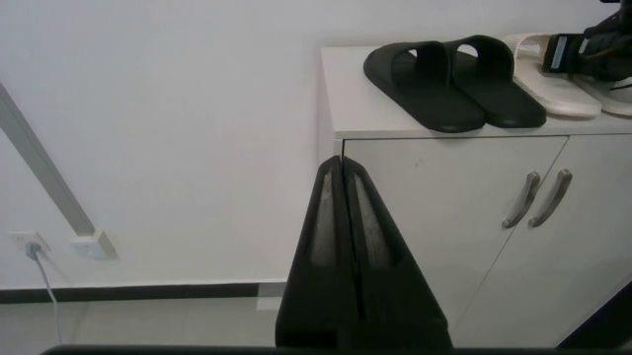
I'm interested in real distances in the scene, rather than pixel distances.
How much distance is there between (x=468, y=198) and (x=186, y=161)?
0.454 meters

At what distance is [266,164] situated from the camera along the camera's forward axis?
0.575 metres

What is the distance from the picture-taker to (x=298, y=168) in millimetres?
584

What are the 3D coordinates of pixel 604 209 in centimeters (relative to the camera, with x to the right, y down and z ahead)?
(33.6, 3.1, 36.0)

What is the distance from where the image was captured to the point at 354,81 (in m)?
0.350

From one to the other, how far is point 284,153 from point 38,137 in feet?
1.329

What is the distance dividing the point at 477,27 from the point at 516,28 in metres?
0.061

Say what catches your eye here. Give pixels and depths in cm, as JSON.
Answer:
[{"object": "cabinet", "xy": [434, 217], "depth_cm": 34.7}]

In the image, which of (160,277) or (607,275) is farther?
(160,277)

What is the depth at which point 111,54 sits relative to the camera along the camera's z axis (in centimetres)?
45.1

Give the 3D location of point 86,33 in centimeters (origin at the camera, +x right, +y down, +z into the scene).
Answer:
(-30.9, -20.5, 43.3)

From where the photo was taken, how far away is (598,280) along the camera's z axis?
1.489 feet

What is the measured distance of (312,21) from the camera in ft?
1.450

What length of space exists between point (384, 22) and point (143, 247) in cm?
64.5

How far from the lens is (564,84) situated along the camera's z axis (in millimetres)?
324

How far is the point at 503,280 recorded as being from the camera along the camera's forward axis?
0.439 meters

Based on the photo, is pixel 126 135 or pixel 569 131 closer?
pixel 569 131

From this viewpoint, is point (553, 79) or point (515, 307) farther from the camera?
point (515, 307)
